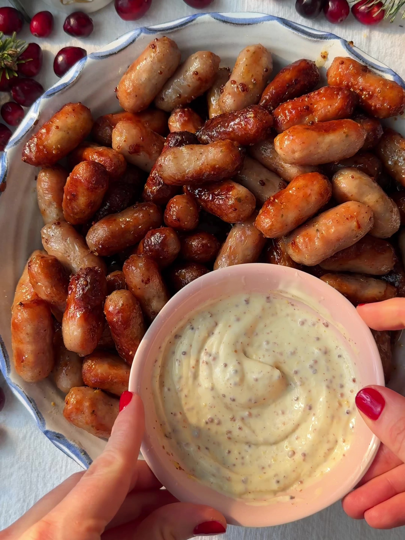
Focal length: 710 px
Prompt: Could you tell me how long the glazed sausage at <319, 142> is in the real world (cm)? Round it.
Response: 4

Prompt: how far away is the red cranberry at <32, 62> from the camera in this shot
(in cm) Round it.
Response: 42

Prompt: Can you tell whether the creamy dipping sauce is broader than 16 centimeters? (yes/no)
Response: no

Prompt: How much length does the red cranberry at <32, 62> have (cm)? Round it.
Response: 2

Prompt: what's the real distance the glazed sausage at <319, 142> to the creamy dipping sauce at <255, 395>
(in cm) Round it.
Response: 12

